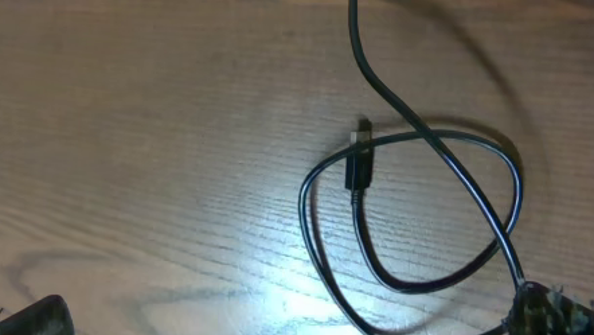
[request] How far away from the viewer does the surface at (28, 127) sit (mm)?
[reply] The depth is 309 millimetres.
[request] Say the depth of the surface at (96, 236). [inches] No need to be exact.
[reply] Somewhere near 12 inches.
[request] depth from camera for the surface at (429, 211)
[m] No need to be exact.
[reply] It's 0.25 metres away.
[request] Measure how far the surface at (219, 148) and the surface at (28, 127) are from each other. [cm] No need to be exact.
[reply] The distance is about 15 centimetres.
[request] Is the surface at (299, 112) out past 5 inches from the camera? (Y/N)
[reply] Y
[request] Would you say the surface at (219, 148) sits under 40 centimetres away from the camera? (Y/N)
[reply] Y
